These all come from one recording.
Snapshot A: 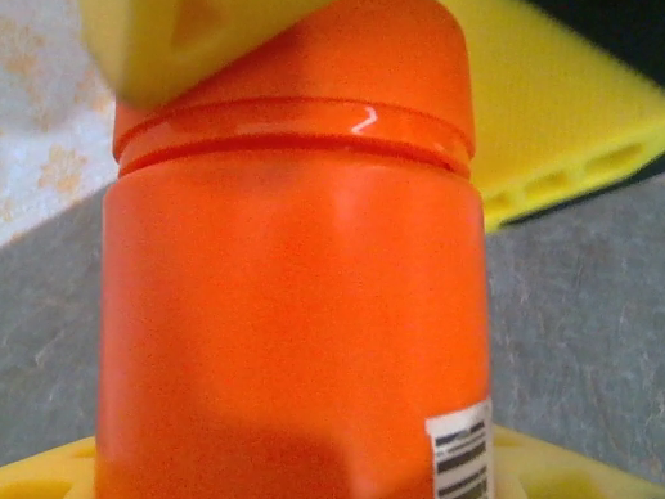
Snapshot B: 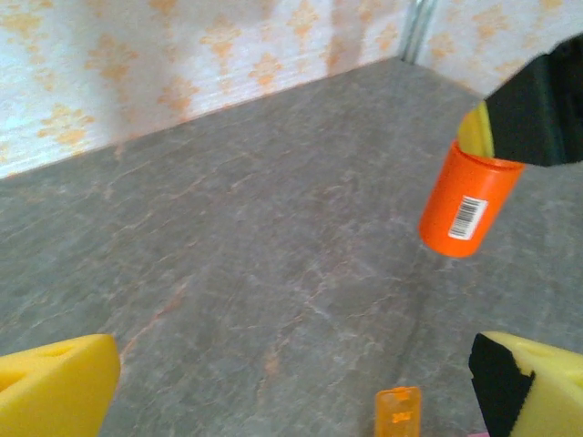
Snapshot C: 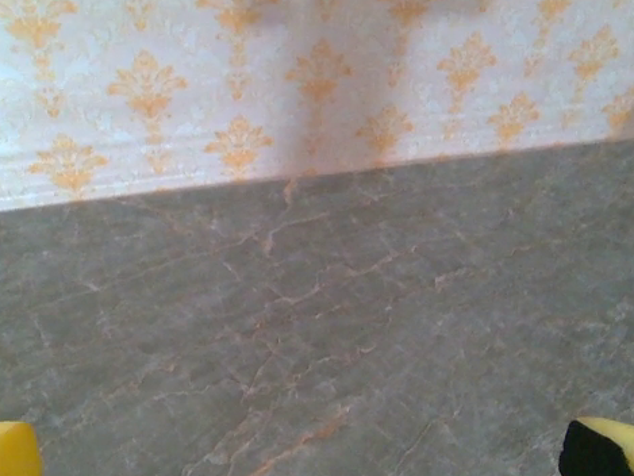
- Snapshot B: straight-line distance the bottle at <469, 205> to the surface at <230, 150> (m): 0.297
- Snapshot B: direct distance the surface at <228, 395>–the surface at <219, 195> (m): 0.215
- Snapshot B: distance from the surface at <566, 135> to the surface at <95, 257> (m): 0.369
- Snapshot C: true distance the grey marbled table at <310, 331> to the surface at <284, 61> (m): 0.220
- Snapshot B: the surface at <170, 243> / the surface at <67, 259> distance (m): 0.093
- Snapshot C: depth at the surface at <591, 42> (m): 0.529
